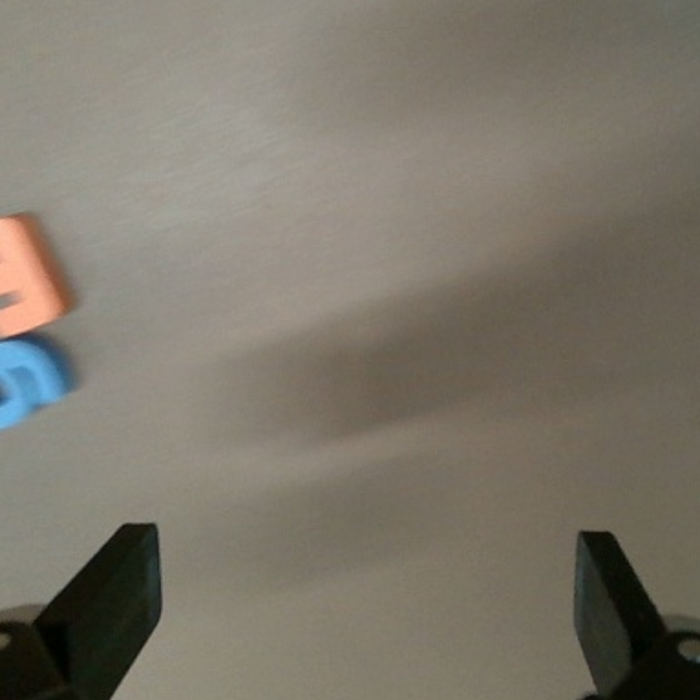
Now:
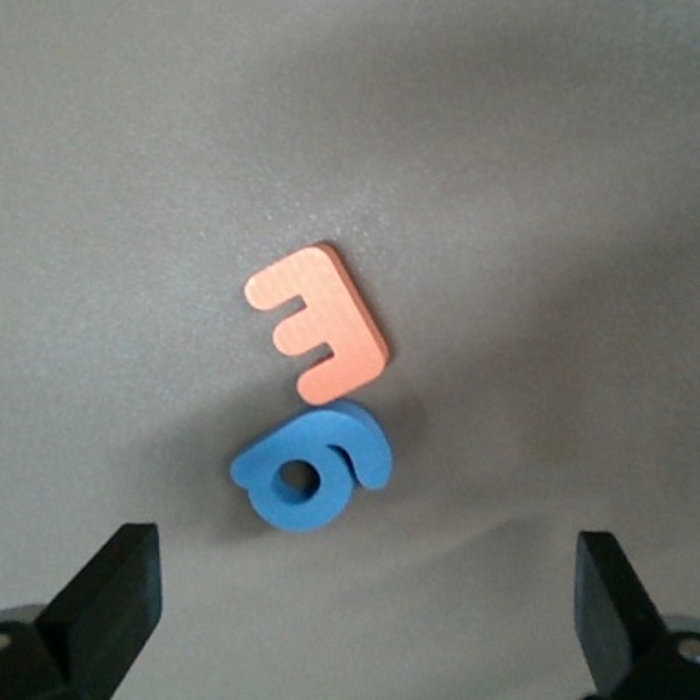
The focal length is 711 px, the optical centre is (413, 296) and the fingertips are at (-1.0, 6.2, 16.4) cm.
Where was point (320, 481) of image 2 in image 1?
[7, 394]
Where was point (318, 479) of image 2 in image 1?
[5, 392]
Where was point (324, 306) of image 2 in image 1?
[13, 263]
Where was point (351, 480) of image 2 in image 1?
[32, 394]
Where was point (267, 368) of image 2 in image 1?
out of view
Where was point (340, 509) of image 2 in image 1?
[24, 415]
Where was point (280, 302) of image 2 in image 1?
out of view
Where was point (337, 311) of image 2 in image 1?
[22, 268]
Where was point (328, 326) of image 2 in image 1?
[14, 278]
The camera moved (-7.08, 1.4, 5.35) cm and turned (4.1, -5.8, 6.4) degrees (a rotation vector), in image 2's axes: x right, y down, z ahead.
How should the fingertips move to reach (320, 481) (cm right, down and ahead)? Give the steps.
Same point in image 1: (7, 394)
Lens distortion: small
Corrected for the turn = (7, 394) rotated by (-4.1, 5.8, -6.4) degrees = (108, 480)
Parallax in x = 108 - 320 = -212 px
Pixels from centre = 108 - 413 = -305 px
Depth = (focal length * move right - pixels from centre * move ahead) / parallax = (711 * (-7.08) - (-305) * 5.35) / (-212) = (-5033.88 - (-1631.75)) / (-212) = -3402.13 / (-212) = 16.0 cm
Right of the camera = (x - centre x) * depth / focal length = (320 - 413) * 16.0 / 711 = -2.1 cm
Down from the camera = (y - centre y) * depth / focal length = (481 - 296) * 16.0 / 711 = 4.2 cm
Offset = (right, down, depth) - fingertips = (-2.1, 4.2, 16.0) - (-1.0, 6.2, 16.4) = (-1.1, -2.0, -0.4) cm
Between the fingers? no
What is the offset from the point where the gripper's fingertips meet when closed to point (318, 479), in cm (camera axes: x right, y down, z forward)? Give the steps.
Same point in image 1: (5, 392)
Lens distortion: small
Corrected for the turn = (5, 392) rotated by (-4.1, 5.8, -6.4) degrees = (106, 478)
Parallax in x = 106 - 318 = -212 px
Pixels from centre = 106 - 413 = -307 px
Depth = (focal length * move right - pixels from centre * move ahead) / parallax = (711 * (-7.08) - (-307) * 5.35) / (-212) = (-5033.88 - (-1642.45)) / (-212) = -3391.43 / (-212) = 16.0 cm
Right of the camera = (x - centre x) * depth / focal length = (318 - 413) * 16.0 / 711 = -2.1 cm
Down from the camera = (y - centre y) * depth / focal length = (479 - 296) * 16.0 / 711 = 4.1 cm
Offset = (right, down, depth) - fingertips = (-2.1, 4.1, 16.0) - (-1.0, 6.2, 16.4) = (-1.1, -2.1, -0.4) cm
Between the fingers? no
